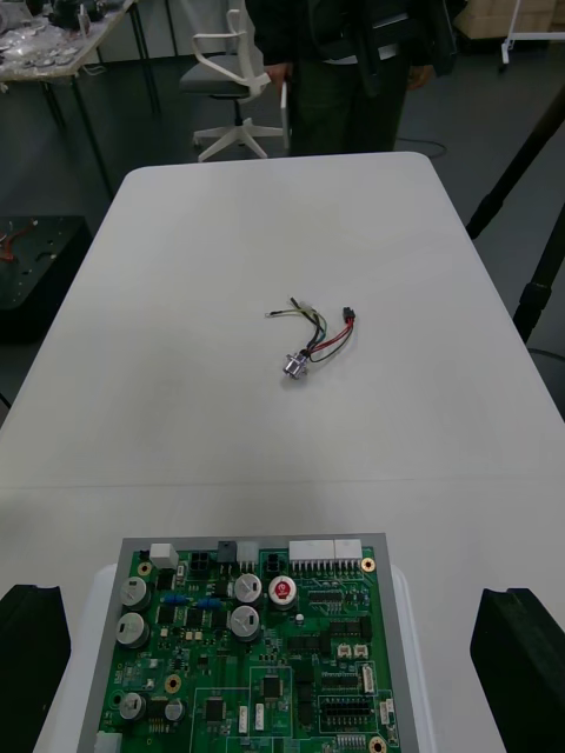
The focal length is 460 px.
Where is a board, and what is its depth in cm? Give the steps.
Location: (318, 660)
Edges: (115, 646), (386, 646)
Span in the image = 386 - 115 = 271 px
Actual span: about 17.1 cm
Distance from the camera = focal length * actual span / span in the image = 460 * 17.1 / 271 = 29.0 cm
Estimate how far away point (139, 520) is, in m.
0.516
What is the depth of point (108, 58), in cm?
417.0
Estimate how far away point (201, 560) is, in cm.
31.7
